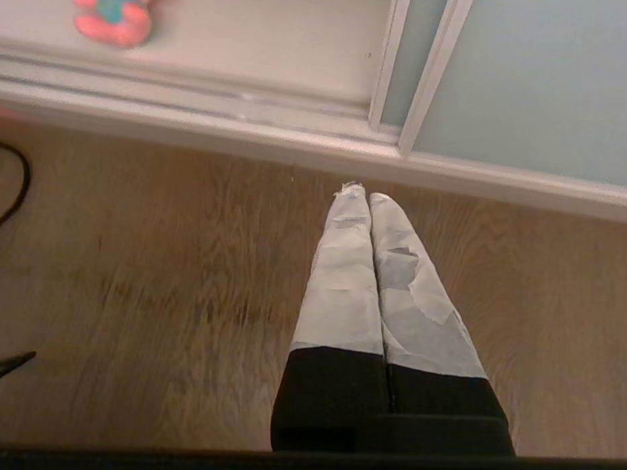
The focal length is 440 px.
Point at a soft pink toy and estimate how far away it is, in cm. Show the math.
Position in the image: (117, 26)
Opposite edges: (78, 15), (149, 15)
Size in pixels = 149 − 78 = 71 px
Actual size ≈ 10.4 cm
Depth = focal length × actual size ÷ size in pixels = 440 × 10.4 ÷ 71 = 64.5 cm
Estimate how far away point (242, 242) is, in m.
0.693
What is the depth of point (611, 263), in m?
0.715
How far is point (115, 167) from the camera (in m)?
0.727
